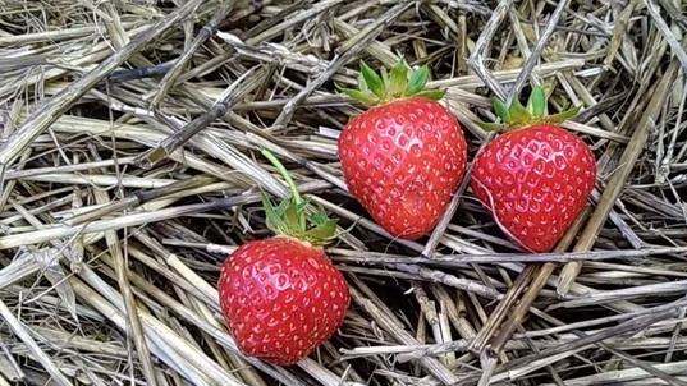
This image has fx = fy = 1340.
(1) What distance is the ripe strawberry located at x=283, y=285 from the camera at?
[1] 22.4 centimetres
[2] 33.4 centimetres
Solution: [2] 33.4 centimetres
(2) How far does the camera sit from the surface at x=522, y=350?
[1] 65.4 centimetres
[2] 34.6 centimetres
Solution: [2] 34.6 centimetres
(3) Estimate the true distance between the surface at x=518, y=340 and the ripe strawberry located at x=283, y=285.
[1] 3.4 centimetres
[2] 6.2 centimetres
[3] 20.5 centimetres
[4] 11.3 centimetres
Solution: [2] 6.2 centimetres
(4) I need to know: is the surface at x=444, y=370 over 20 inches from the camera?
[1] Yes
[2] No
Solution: [2] No
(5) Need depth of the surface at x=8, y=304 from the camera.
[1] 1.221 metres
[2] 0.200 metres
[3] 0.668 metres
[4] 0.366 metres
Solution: [4] 0.366 metres
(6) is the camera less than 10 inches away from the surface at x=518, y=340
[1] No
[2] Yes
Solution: [1] No
